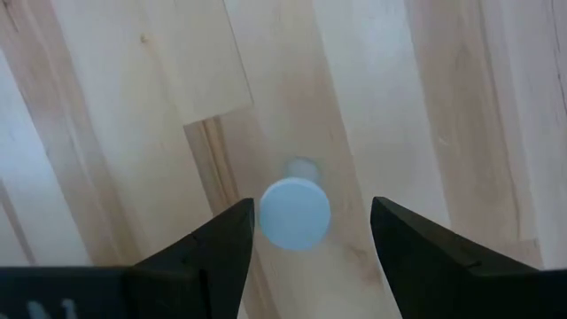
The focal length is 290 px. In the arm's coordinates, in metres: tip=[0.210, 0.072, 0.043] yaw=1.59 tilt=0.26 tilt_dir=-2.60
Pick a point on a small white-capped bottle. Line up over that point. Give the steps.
Small white-capped bottle: pixel (295, 213)
Spot straight below the gripper: (315, 208)
Error right in the picture ≈ -0.007 m
Error up in the picture ≈ 0.000 m
Picture right, in the arm's axes = (cos(yaw), sin(yaw)) = (cos(1.59), sin(1.59)) = (-0.019, 1.000)
Picture up, in the arm's axes = (-sin(yaw), cos(yaw)) = (-1.000, -0.019)
Move = error right * picture right + error up * picture up = -0.007 * (-0.019, 1.000) + 0.000 * (-1.000, -0.019) = (0.000, -0.007) m
Target = tip + move = (0.210, 0.072) + (0.000, -0.007) = (0.210, 0.065) m
Distance to move = sqrt(0.000^2 + (-0.007)^2) = 0.007 m
Lined up before the move (within 0.02 m)? 0.007 < 0.02, so yes
